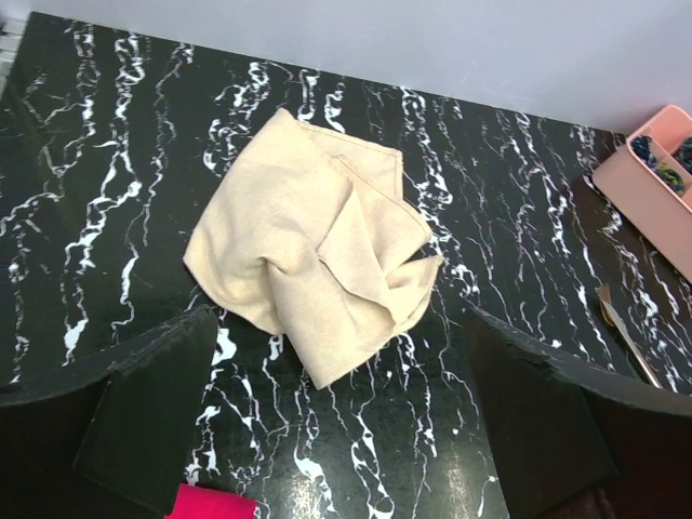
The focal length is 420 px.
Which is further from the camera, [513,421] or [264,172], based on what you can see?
[264,172]

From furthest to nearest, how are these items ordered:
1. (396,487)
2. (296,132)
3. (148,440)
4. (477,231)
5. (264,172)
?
(477,231) → (296,132) → (264,172) → (396,487) → (148,440)

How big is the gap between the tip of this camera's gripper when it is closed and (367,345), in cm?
27.2

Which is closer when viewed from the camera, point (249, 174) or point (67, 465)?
point (67, 465)

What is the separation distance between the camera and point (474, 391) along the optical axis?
0.463 meters

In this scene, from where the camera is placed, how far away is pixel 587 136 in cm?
76.6

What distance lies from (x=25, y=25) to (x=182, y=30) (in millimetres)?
173

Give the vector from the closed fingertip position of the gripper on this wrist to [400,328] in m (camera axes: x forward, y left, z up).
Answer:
(0.311, -0.060, -0.051)

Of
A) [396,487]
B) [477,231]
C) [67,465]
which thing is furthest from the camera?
[477,231]

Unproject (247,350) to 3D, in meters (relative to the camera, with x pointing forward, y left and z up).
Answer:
(0.407, 0.097, -0.084)

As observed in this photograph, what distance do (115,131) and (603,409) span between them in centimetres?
52.8

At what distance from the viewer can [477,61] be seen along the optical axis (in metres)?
0.630

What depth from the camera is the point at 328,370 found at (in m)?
0.383

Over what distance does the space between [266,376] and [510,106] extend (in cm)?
60.9

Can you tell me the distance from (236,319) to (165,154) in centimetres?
21.1

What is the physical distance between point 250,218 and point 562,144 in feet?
1.902

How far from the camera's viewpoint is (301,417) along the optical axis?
39.5cm

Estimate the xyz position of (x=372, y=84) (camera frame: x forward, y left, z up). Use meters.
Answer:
(0.639, -0.038, 0.272)

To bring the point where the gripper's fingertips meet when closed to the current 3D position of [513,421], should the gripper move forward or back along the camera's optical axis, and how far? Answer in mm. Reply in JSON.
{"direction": "back", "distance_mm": 41}

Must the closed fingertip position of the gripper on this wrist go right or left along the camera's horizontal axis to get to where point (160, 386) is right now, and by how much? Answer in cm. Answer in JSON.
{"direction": "left", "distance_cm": 4.4}

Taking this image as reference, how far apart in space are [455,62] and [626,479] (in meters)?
0.666

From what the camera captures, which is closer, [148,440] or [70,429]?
[70,429]

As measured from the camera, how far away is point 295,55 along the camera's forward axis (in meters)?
0.594

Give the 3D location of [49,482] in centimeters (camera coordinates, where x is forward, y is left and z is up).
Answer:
(6.6, 4.7, -3.4)

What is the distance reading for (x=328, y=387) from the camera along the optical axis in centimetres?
41.6

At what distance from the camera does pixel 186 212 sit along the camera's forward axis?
451mm

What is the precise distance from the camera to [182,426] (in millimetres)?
118
